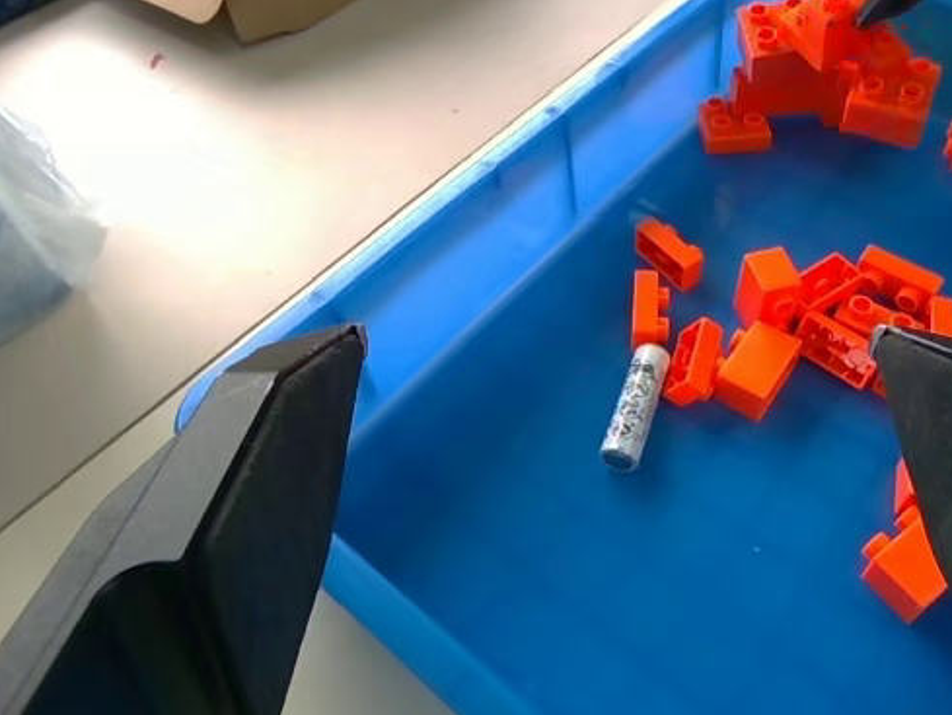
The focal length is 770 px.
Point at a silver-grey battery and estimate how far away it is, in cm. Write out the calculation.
Location: (643, 386)
Endpoints: (616, 467), (654, 345)
Apparent size = √((654 − 616)² + (467 − 345)²) = 128 px
True size ≈ 4.3 cm
Depth = focal length × true size / apparent size = 770 × 4.3 / 128 = 25.9 cm
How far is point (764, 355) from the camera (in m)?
0.253
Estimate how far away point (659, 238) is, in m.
0.291
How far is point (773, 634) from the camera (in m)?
0.214
